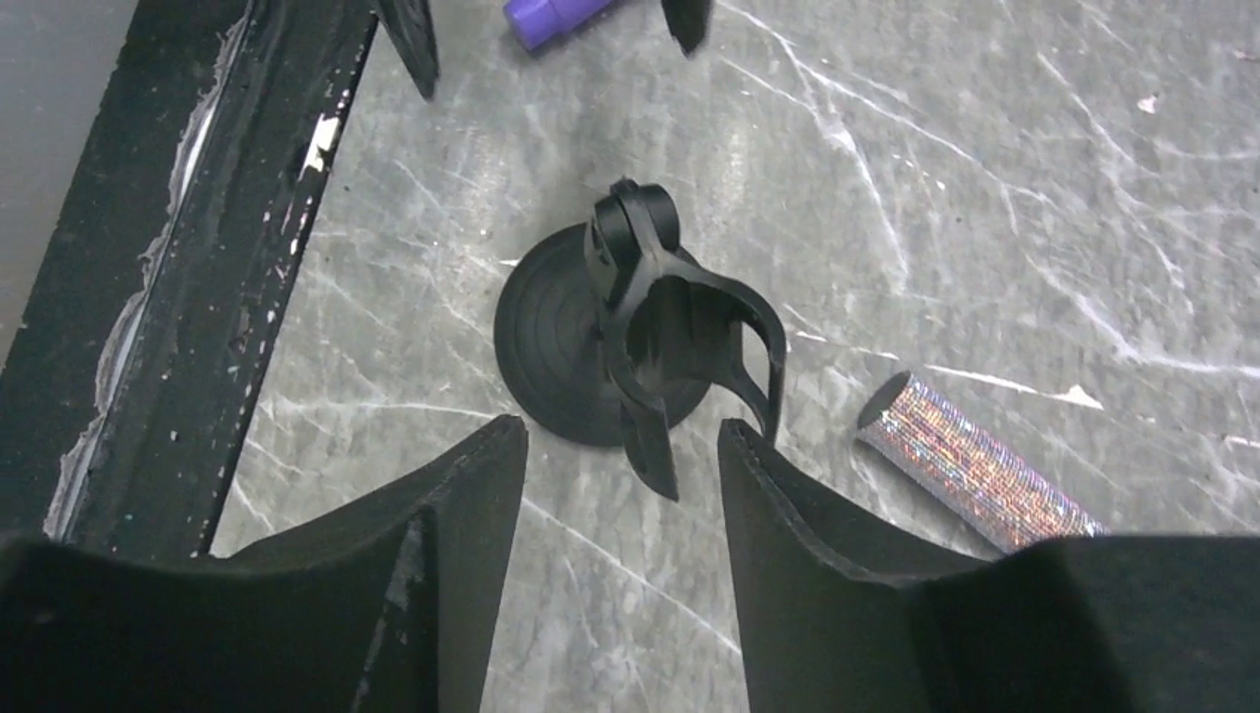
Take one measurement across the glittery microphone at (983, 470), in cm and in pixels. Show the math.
Actual span: about 3.9 cm
Opposite edges: (952, 510), (1003, 445)
Span in pixels = sqrt((1003 - 952)^2 + (510 - 445)^2) = 83 px
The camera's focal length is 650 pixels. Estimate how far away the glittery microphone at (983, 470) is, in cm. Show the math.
Depth = focal length * actual span / span in pixels = 650 * 3.9 / 83 = 30.5 cm
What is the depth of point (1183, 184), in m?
0.36
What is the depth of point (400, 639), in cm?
7.5
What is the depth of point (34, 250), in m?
0.32
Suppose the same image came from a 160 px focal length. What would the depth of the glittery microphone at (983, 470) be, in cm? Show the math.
Depth = focal length * actual span / span in pixels = 160 * 3.9 / 83 = 7.5 cm
